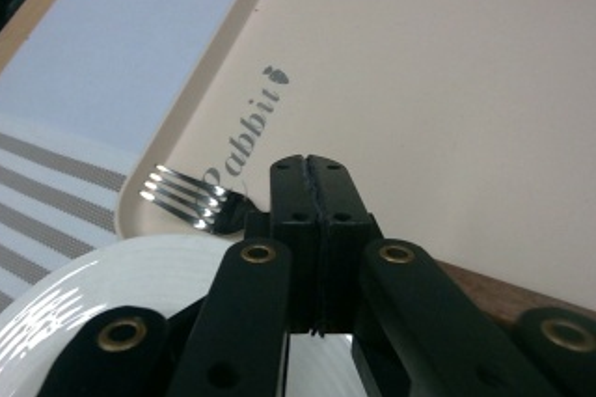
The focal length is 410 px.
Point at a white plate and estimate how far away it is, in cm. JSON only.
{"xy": [153, 271], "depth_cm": 16.9}
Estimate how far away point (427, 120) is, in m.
0.191
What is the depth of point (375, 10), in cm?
23.3
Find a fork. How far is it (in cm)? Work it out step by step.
Pixel: (207, 205)
Endpoints: (191, 224), (206, 184)
Size in pixels = sqrt((206 - 191)^2 + (224 - 184)^2) = 43 px
Real size: about 2.3 cm
Depth = focal length * real size / size in pixels = 410 * 2.3 / 43 = 21.9 cm
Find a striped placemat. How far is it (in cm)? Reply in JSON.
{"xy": [15, 213], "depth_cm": 26.0}
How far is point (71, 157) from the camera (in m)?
0.267
